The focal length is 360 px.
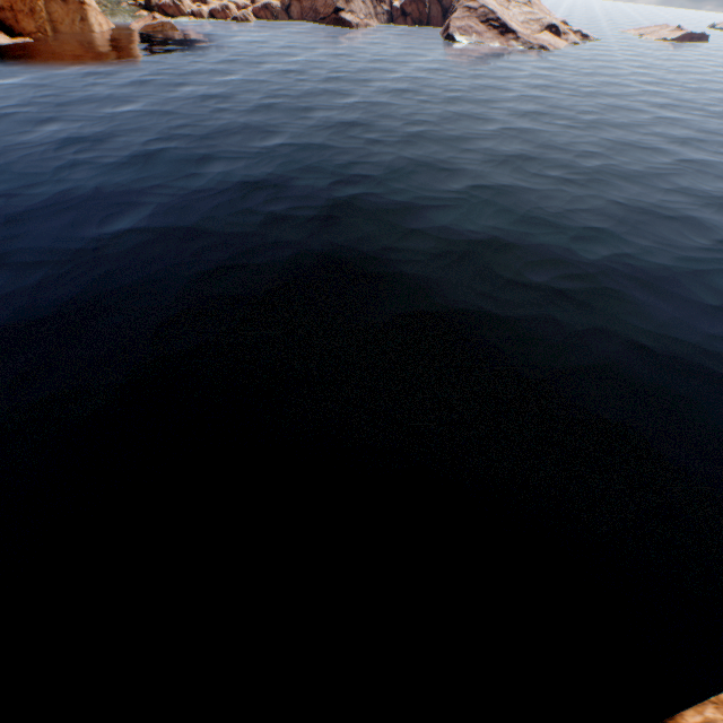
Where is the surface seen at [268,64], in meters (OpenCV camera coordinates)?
(-16.21, -51.58, 62.88)

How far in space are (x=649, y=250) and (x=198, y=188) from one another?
35614 mm

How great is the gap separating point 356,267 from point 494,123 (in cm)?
3849

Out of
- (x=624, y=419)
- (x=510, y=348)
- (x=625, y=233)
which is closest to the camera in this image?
(x=624, y=419)

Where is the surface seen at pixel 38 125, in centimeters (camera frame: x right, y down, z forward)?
(-3301, -2411, 3700)

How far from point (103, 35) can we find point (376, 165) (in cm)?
7929

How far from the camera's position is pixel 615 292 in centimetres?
2330

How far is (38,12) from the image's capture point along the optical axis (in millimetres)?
65625

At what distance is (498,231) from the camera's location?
27.8m

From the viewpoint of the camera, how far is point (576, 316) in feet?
70.2

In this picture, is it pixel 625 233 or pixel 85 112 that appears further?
pixel 85 112

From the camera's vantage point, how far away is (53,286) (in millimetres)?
20422

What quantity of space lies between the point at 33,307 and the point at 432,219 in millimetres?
26092

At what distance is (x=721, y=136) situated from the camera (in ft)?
162

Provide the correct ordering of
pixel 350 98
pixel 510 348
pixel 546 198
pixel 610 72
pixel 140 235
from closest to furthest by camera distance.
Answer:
pixel 510 348 → pixel 140 235 → pixel 546 198 → pixel 350 98 → pixel 610 72

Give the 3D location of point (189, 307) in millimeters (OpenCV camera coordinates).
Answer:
(-9472, -2950, 19875)

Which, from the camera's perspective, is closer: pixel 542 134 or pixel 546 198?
pixel 546 198

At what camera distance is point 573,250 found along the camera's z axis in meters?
26.5

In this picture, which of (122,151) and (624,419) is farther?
(122,151)

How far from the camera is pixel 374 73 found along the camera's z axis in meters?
63.0

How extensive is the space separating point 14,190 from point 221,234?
1753cm

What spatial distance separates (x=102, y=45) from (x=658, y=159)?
91.0 m

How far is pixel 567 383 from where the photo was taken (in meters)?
17.8
